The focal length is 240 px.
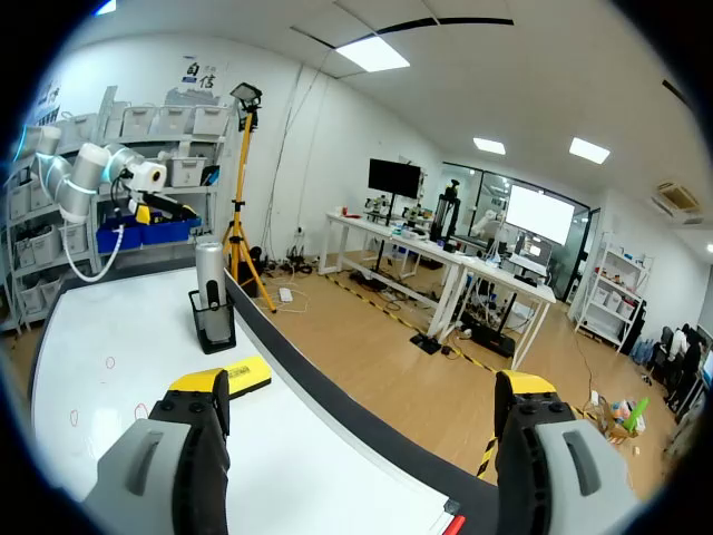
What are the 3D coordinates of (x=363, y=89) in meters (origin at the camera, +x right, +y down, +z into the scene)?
(0.022, -2.777, 2.782)

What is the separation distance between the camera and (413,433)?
1.037 metres

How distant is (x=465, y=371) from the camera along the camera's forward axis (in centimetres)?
157.4

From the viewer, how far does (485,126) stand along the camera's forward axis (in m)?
2.924

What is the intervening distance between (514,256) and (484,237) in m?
1.204

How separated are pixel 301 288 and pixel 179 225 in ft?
4.478

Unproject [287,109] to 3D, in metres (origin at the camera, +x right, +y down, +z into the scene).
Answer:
(-0.880, -1.929, 2.198)

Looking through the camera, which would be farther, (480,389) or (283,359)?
(480,389)

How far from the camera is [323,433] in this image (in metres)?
0.272

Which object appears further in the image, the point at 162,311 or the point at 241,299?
the point at 241,299

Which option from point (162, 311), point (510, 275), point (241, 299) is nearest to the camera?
point (162, 311)

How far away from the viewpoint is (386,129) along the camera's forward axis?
350.4 centimetres

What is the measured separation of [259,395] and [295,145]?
2863 millimetres

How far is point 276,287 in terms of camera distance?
2273mm

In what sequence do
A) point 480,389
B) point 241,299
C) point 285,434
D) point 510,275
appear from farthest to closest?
point 510,275
point 480,389
point 241,299
point 285,434

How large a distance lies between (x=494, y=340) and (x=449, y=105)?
3.218 m

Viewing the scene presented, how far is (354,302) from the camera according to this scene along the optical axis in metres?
2.318

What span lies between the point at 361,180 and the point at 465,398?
3.269m

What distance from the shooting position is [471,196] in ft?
16.785

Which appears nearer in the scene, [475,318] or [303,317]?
[303,317]

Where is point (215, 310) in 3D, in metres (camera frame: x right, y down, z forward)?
(-0.240, 0.062, 0.327)

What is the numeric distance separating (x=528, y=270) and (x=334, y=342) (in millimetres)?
1610

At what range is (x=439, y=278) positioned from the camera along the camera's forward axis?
3682 millimetres
